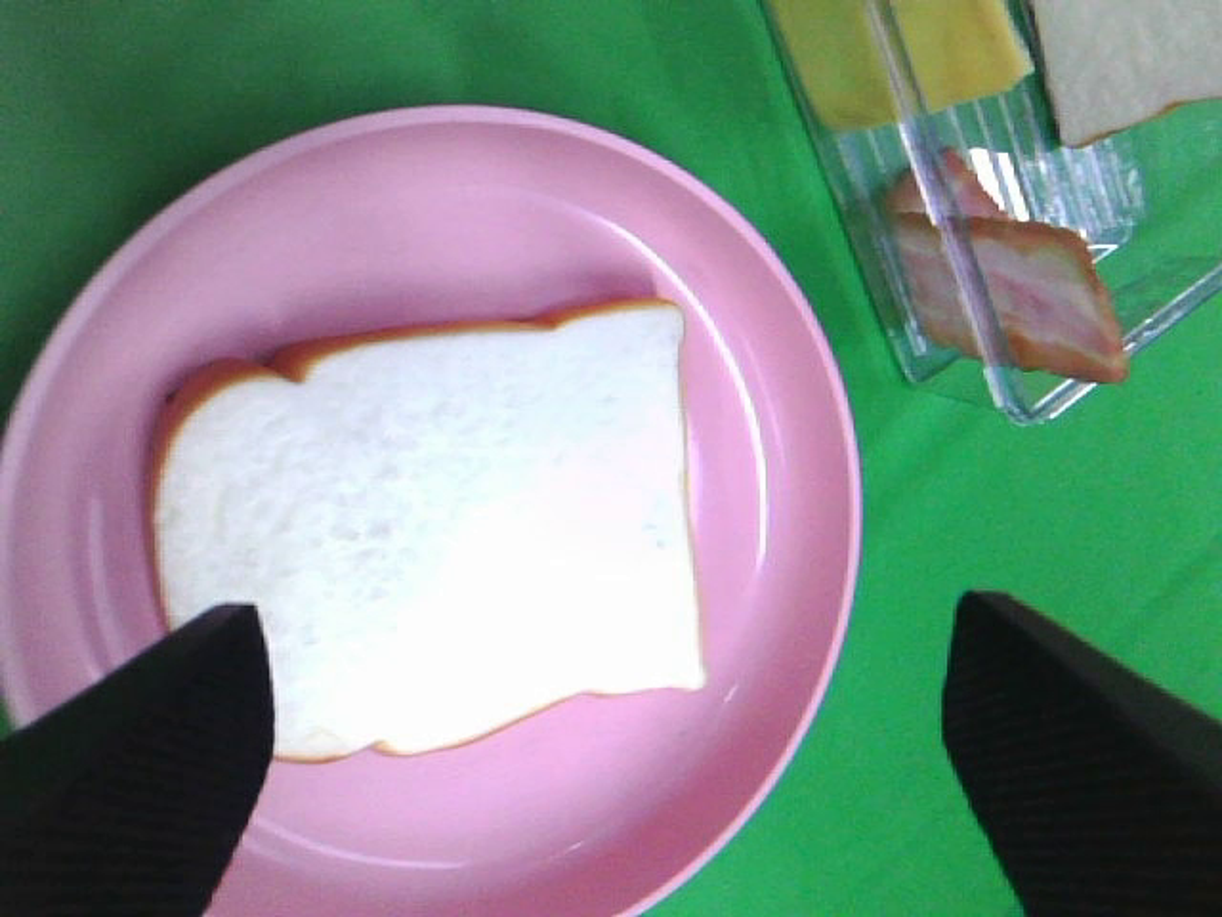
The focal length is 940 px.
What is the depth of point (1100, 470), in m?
0.36
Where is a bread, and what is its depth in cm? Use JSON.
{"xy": [443, 511], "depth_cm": 22.0}
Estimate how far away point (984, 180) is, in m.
0.32
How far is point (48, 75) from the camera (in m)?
0.20
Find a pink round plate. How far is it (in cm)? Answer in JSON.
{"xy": [417, 214], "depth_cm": 22.6}
